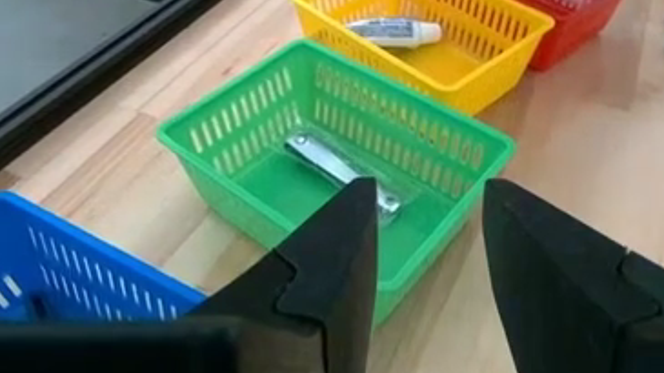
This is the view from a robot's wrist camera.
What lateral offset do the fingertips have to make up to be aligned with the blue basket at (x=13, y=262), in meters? 0.180 left
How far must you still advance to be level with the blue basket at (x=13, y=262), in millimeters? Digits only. 132
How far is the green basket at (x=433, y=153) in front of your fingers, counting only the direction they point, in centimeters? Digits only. 20.6
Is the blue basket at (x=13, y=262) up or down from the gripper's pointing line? down
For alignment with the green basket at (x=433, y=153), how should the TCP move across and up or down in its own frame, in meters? 0.019 right, 0.082 down
